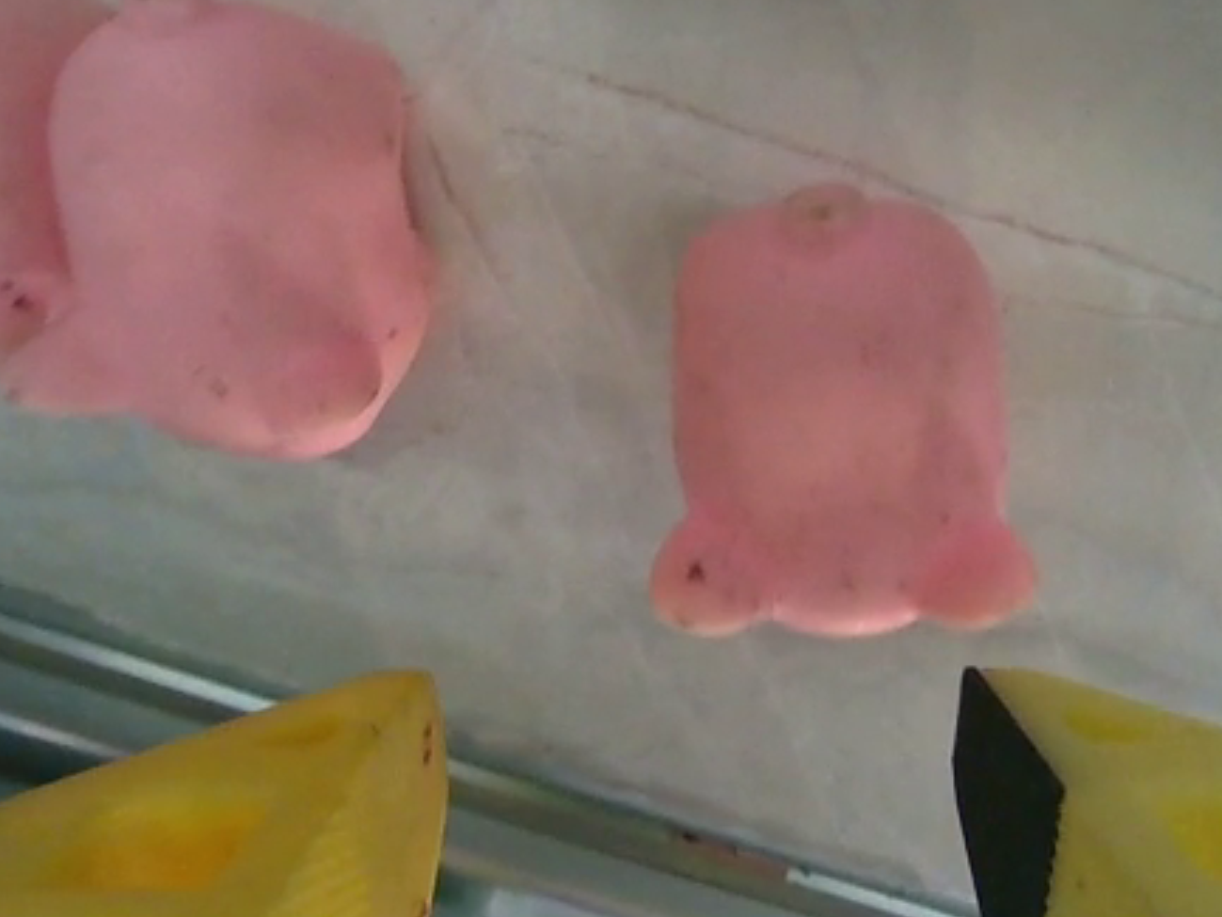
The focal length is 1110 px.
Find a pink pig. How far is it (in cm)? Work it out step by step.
Pixel: (842, 433)
Edge pixels: (843, 187), (843, 633)
Span in pixels = 633 - 187 = 446 px
Physical span ≈ 4.1 cm
Depth = focal length × physical span / span in pixels = 1110 × 4.1 / 446 = 10.2 cm
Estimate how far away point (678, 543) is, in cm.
10.0
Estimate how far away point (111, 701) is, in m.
0.15
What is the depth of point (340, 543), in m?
0.14
